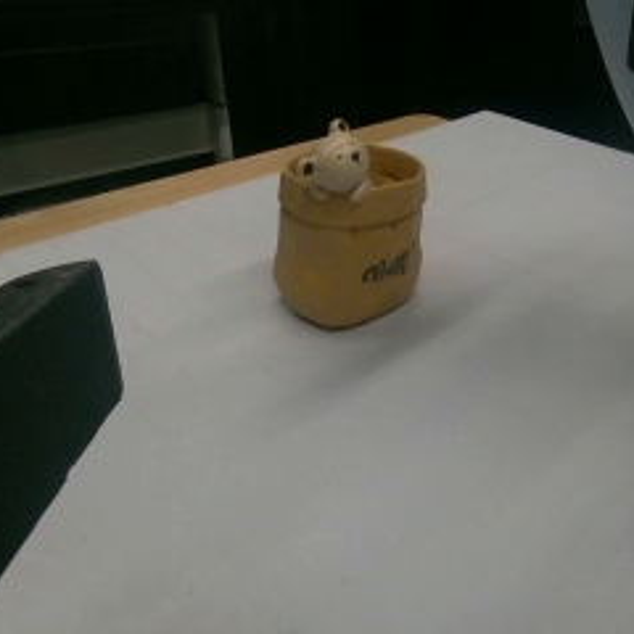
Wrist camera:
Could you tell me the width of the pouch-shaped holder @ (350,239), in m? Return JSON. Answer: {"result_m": 0.073}
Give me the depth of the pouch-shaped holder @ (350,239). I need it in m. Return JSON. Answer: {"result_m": 0.282}
